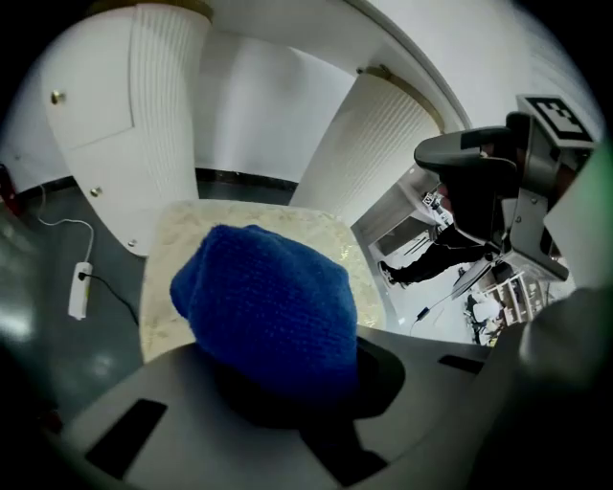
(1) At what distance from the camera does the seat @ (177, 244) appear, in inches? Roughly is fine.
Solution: 5 inches
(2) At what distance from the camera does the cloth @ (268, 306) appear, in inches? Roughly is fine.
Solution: 2 inches
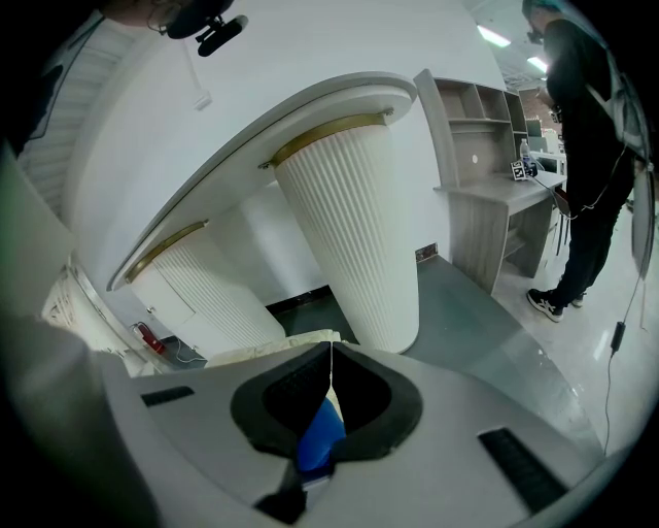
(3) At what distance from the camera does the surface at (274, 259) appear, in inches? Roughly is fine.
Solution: 33 inches
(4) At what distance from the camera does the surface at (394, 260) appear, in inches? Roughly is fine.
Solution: 13 inches
